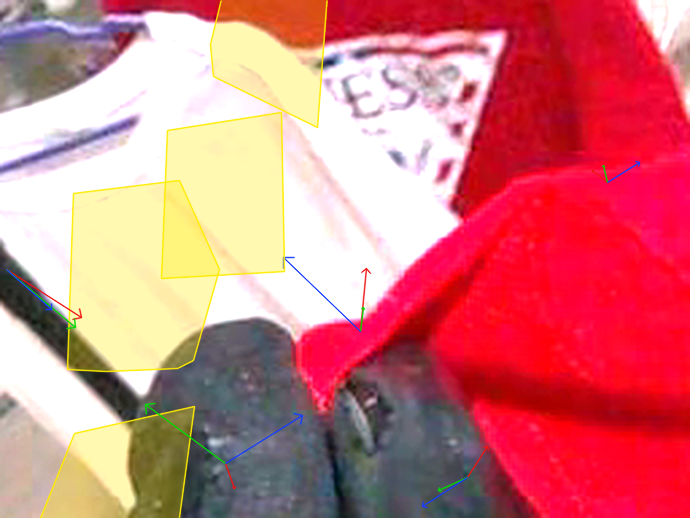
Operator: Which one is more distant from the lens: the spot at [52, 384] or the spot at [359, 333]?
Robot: the spot at [52, 384]
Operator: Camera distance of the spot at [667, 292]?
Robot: 9.5 centimetres
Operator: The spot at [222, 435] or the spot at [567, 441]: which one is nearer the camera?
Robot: the spot at [222, 435]
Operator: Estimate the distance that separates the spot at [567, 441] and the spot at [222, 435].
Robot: 3.8 centimetres
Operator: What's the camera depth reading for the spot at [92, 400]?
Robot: 72.6 centimetres
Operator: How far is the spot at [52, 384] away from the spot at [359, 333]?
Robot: 67.4 centimetres
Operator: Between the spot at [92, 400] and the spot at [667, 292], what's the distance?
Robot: 66.8 centimetres
